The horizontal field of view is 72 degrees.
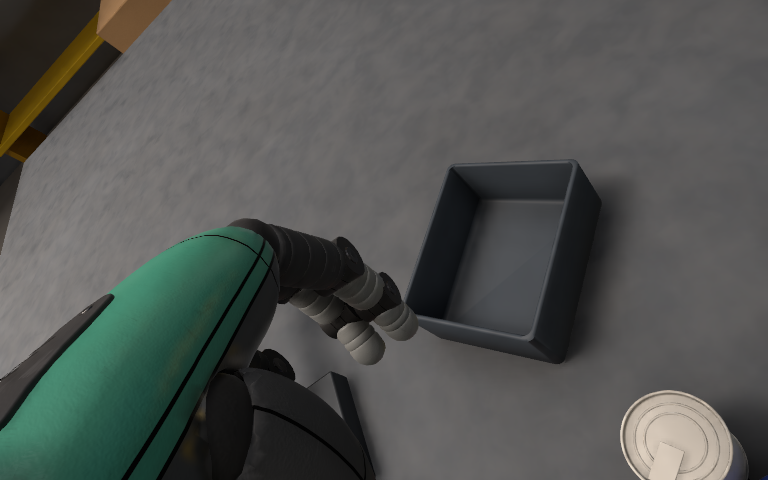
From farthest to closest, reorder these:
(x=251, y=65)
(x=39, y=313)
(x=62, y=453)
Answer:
(x=39, y=313)
(x=251, y=65)
(x=62, y=453)

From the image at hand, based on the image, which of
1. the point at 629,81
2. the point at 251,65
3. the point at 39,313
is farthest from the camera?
the point at 39,313

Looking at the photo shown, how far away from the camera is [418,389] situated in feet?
1.81

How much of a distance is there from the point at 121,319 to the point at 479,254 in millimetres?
502

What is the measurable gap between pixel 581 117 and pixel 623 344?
255 mm

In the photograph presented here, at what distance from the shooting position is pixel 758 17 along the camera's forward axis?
20.01 inches

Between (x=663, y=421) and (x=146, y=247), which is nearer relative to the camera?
(x=663, y=421)

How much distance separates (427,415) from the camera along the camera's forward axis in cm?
53.4

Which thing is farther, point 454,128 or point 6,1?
point 6,1

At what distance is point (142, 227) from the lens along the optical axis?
3.640ft

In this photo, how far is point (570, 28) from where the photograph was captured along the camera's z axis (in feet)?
2.11

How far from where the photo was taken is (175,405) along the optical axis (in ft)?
0.27

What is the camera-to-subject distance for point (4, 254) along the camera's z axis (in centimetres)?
159.1

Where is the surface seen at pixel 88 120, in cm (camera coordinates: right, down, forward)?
(-92.9, -37.6, 167.5)

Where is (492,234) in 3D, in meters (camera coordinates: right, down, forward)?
(0.117, -0.006, 0.575)

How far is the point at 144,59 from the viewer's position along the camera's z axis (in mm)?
1604

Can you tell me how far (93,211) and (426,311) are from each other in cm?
109.2

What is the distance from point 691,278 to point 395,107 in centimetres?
47.0

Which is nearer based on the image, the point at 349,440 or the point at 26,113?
the point at 349,440

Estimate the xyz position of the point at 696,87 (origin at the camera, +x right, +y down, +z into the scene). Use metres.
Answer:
(0.302, -0.147, 0.515)

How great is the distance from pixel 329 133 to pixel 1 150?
4.23m

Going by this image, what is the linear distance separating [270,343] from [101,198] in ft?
2.78

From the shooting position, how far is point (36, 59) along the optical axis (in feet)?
14.66
